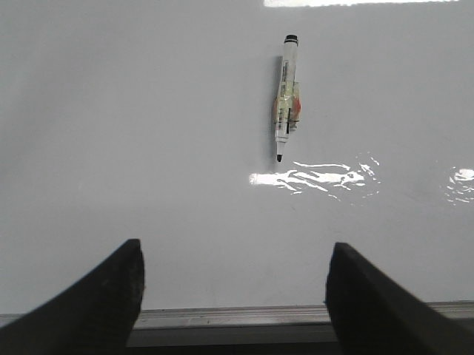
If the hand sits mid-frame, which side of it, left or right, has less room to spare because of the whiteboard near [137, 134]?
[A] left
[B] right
[A] left
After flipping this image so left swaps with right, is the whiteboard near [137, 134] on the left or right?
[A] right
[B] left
[A] right
